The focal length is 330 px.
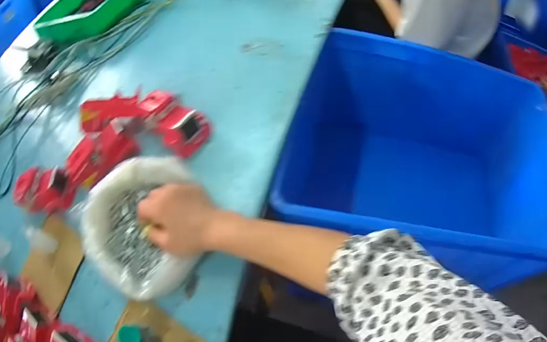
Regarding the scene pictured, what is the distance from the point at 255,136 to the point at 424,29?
51.3 cm

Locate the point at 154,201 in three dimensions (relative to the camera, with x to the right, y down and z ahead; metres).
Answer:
(-0.156, 0.035, 0.407)

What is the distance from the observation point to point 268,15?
0.722 meters

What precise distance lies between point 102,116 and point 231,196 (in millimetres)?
293

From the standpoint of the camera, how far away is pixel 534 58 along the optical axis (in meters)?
1.227

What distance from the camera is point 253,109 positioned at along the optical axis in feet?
1.828

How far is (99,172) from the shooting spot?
1.617 feet

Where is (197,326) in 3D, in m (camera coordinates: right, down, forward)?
(-0.105, 0.188, 0.374)

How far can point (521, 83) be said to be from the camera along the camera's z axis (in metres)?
0.629

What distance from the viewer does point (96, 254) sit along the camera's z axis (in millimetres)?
397

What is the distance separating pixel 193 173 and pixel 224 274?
169 millimetres

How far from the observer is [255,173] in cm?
49.2

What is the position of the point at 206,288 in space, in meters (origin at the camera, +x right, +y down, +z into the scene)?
(-0.092, 0.146, 0.401)

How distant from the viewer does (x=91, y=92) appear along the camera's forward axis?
0.653 meters

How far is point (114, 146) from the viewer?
1.622 feet
